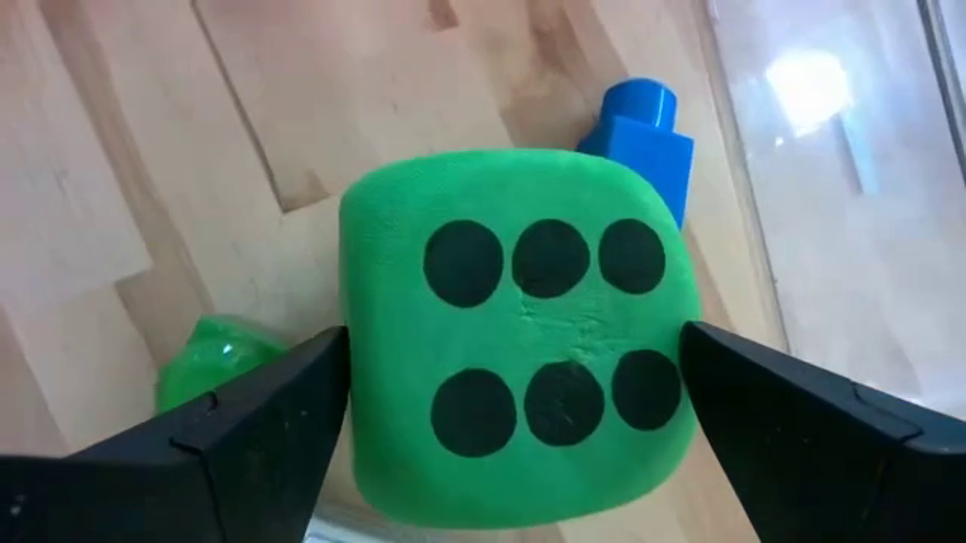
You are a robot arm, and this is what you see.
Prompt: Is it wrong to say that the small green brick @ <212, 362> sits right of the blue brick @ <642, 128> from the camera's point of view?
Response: yes

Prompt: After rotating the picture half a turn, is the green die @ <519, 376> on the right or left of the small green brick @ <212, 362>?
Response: left

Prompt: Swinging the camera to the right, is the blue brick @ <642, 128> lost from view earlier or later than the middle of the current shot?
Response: later

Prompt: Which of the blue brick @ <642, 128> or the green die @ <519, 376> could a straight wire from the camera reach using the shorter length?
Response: the green die

